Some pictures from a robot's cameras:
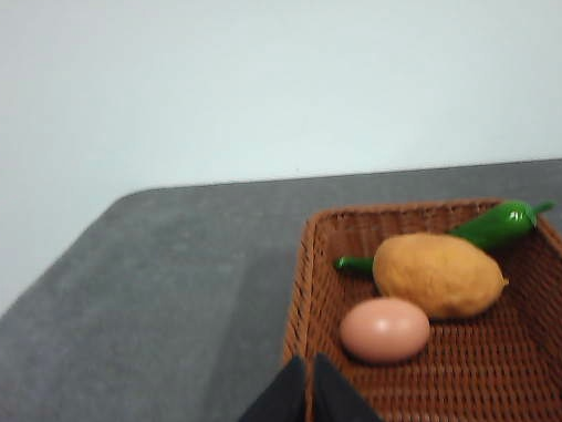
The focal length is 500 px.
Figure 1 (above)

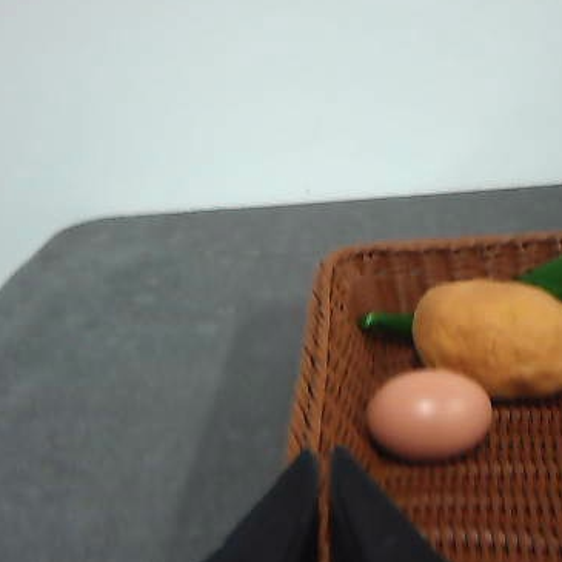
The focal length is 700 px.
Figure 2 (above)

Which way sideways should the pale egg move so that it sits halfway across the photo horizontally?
Left
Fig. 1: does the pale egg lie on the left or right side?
Right
